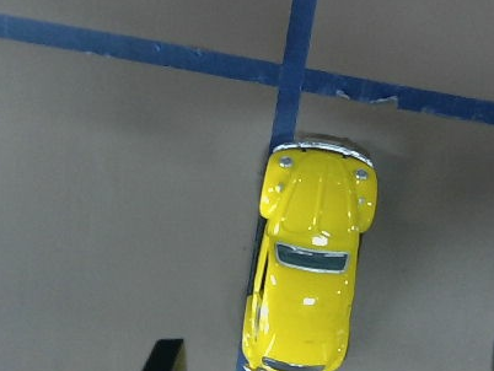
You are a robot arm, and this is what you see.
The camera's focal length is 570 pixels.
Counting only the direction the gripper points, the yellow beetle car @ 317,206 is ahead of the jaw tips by 64 mm.
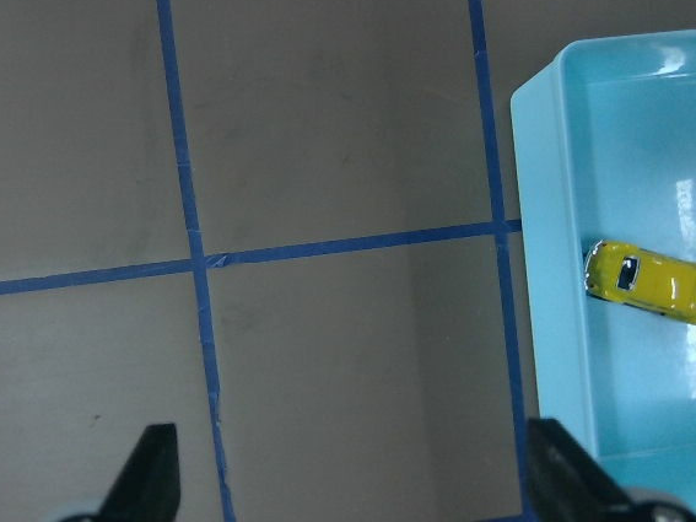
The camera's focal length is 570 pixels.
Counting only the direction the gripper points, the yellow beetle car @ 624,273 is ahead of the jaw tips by 255 mm.
